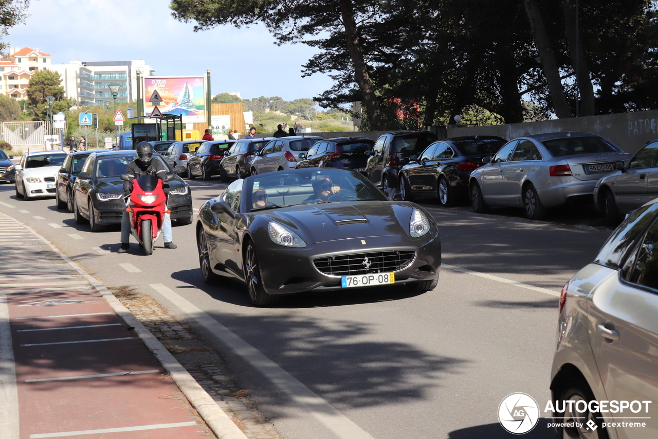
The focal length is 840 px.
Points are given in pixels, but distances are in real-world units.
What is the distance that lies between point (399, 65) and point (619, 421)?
37089mm

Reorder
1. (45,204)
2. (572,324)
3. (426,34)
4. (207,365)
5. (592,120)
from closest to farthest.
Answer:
(572,324) → (207,365) → (592,120) → (45,204) → (426,34)

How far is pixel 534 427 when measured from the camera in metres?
4.61

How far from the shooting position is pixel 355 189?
376 inches

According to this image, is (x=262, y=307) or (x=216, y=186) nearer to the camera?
(x=262, y=307)

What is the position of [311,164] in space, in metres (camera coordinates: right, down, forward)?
(-0.52, -1.64, 25.20)

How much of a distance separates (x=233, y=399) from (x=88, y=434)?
105cm

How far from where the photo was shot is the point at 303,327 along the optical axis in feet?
24.5

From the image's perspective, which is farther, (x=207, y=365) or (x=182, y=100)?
(x=182, y=100)

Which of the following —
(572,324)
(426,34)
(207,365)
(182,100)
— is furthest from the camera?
(182,100)

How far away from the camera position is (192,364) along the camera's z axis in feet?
20.8

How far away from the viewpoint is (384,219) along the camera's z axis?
8492 millimetres

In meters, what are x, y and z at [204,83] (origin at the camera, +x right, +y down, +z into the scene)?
(-11.33, -12.43, 76.56)

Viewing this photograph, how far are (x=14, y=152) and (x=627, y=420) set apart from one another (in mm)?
78374

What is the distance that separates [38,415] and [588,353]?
3.22m

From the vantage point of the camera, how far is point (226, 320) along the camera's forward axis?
7.95 meters

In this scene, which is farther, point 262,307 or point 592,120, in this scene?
point 592,120

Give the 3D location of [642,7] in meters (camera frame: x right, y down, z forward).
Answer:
(10.77, -7.28, 28.84)

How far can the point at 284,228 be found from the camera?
8.20 m

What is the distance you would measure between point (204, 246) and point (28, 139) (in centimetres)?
7504

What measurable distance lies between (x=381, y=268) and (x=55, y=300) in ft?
11.7

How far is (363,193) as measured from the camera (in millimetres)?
9516

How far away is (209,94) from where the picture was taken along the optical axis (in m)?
74.6
